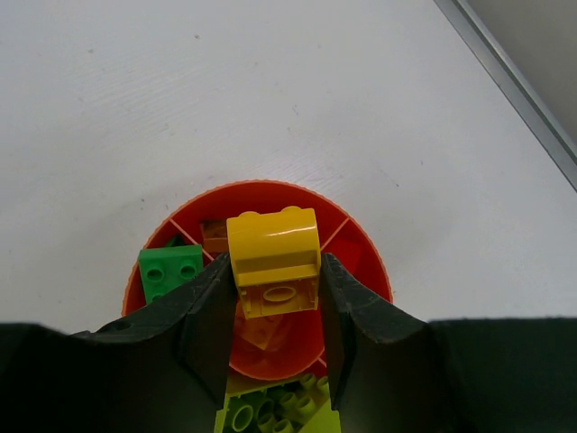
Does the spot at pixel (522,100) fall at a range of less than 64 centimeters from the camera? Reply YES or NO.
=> YES
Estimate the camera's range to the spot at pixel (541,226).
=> 35.3 centimeters
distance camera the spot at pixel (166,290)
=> 18.1 centimeters
